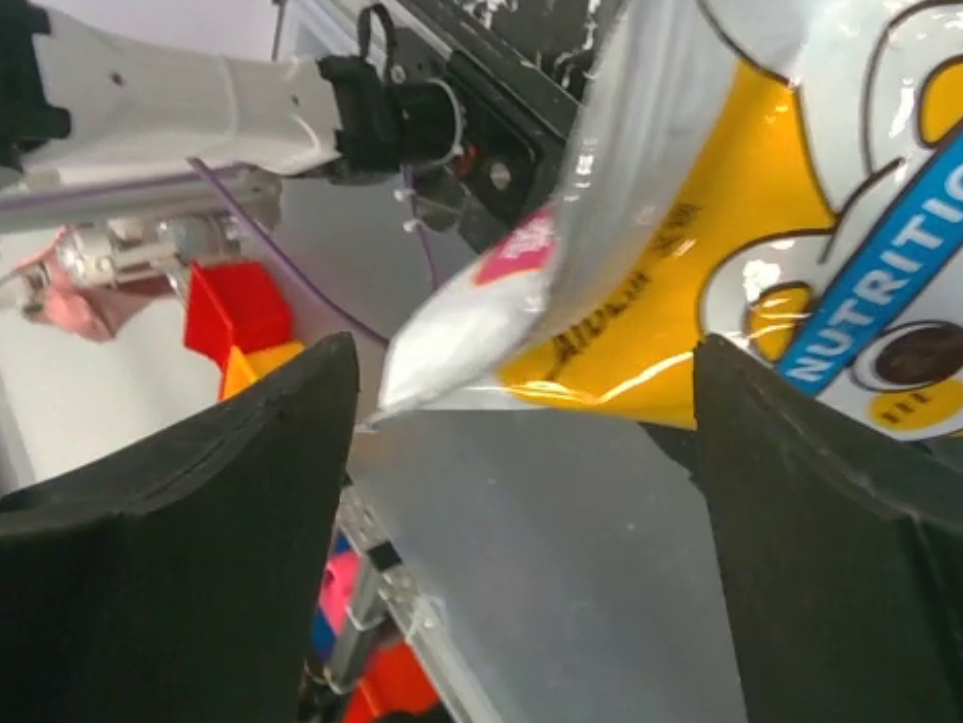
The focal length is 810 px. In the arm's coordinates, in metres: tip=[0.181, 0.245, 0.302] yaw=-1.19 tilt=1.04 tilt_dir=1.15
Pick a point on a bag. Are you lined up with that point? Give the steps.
Bag: at (910, 147)
Where the gripper would land if it went straight down: (706, 303)
Offset right in the picture ≈ 0.037 m
Offset up in the picture ≈ 0.037 m
Picture right, in the arm's axes = (cos(yaw), sin(yaw)) = (cos(-1.19), sin(-1.19)) = (0.372, -0.928)
Picture up, in the arm's axes = (-sin(yaw), cos(yaw)) = (0.928, 0.372)
Move = offset right × picture right + offset up × picture up = 0.037 × (0.372, -0.928) + 0.037 × (0.928, 0.372) = (0.048, -0.021) m
Goal = tip + move = (0.181, 0.245) + (0.048, -0.021) = (0.229, 0.224) m
Distance to move = √(0.048² + (-0.021)²) = 0.052 m
Lined up (within 0.02 m)? 0.052 ≥ 0.02, so no
